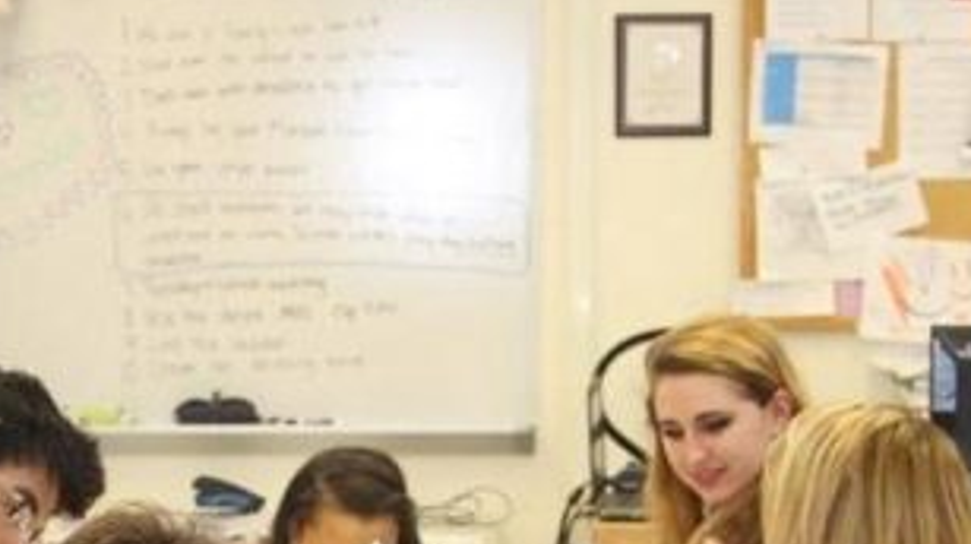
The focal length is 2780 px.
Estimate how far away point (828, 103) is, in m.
6.11
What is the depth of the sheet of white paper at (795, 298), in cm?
617.6
